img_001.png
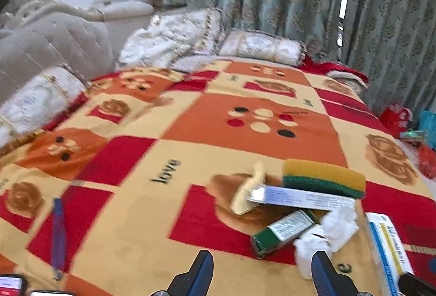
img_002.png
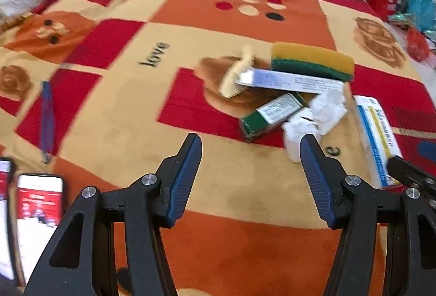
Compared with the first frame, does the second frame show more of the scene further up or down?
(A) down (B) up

A

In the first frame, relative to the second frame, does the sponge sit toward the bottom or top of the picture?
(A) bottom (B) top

A

